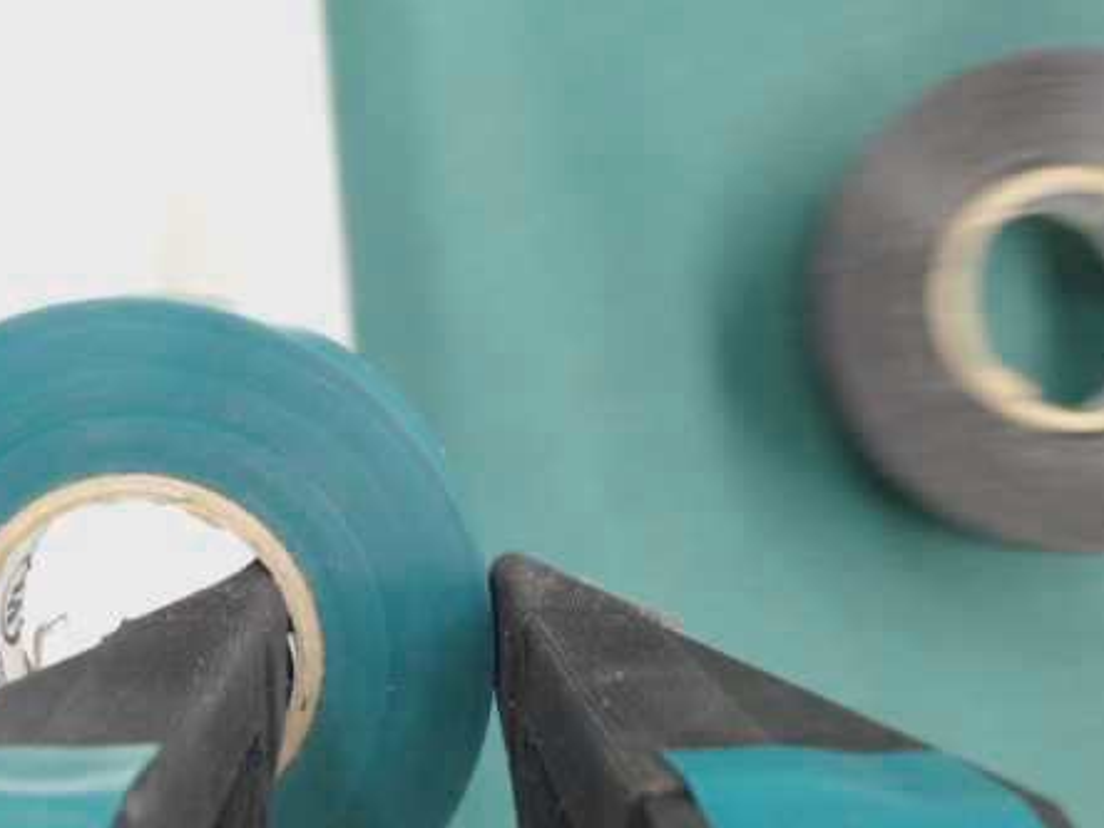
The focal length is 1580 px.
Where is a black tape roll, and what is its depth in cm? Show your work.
Pixel: (1043, 130)
Edge pixels: (988, 65), (988, 533)
Size in pixels = 533 − 65 = 468 px
Physical size ≈ 6.5 cm
Distance from the camera = focal length × physical size ÷ size in pixels = 1580 × 6.5 ÷ 468 = 21.9 cm
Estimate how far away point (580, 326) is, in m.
0.239
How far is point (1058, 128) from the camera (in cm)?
21.7
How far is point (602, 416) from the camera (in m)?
0.239
